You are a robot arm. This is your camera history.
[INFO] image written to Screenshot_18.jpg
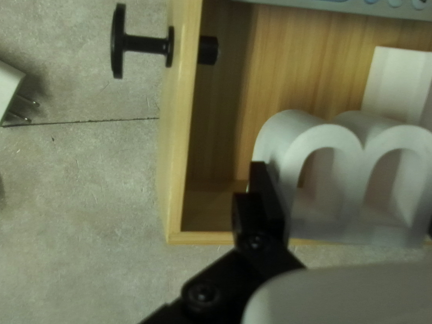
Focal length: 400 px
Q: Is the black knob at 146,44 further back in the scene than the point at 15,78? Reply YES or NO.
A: NO
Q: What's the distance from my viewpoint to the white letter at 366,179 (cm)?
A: Depth: 15.7 centimeters.
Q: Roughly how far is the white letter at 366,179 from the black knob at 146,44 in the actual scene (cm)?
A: Just about 10.3 centimeters.
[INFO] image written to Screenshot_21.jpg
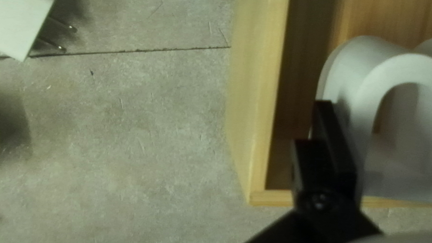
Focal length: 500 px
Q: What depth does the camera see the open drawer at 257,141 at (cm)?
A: 16.2 centimeters, roughly.
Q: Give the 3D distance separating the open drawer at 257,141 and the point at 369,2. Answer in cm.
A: Approximately 9.2 centimeters.
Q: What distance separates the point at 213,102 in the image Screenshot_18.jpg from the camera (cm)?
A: Close to 21.5 centimeters.
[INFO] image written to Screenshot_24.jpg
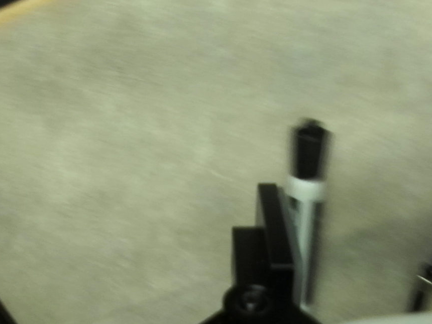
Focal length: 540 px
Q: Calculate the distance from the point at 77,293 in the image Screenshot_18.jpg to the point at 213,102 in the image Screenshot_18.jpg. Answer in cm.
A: My estimate is 21.4 centimeters.
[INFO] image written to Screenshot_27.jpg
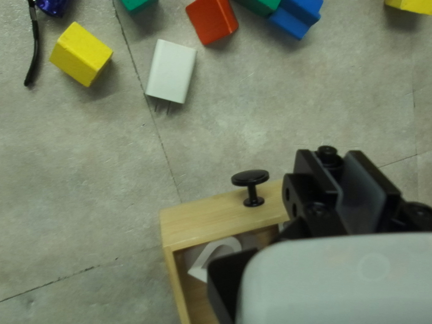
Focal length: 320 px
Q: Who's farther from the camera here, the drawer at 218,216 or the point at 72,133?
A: The point at 72,133 is more distant.
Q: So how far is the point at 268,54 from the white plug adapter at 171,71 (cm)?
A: My estimate is 11.1 centimeters.
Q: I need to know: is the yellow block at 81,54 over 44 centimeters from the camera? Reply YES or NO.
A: NO
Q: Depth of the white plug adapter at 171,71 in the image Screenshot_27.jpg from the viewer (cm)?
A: 30.4 centimeters or so.
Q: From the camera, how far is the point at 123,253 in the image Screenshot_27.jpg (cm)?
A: Roughly 37.6 centimeters from the viewpoint.
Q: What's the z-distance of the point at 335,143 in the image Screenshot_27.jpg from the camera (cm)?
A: I'd say 39.5 centimeters.
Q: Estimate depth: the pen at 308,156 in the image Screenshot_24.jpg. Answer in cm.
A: Approximately 26.0 centimeters.
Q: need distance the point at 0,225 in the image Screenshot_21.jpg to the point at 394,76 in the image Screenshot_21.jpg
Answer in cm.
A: The distance is about 26.3 centimeters.
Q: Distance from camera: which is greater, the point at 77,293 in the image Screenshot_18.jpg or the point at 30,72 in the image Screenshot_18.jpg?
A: The more distant is the point at 77,293 in the image Screenshot_18.jpg.
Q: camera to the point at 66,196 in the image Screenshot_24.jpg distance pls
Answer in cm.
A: Maybe 28.7 centimeters.
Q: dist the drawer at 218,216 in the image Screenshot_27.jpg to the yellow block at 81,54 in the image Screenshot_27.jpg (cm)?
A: Somewhere around 17.9 centimeters.
